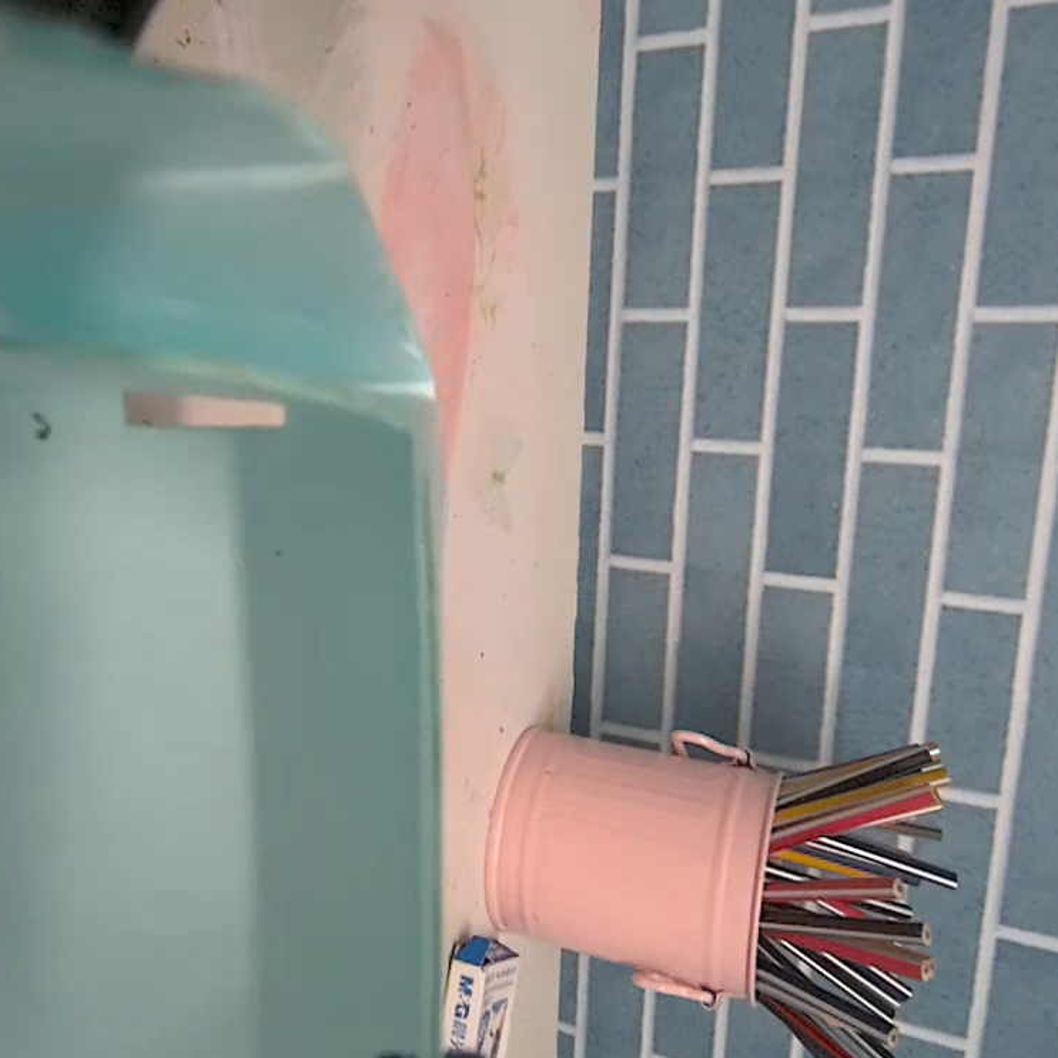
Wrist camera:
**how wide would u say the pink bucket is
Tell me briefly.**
I'd put it at 0.113 m.

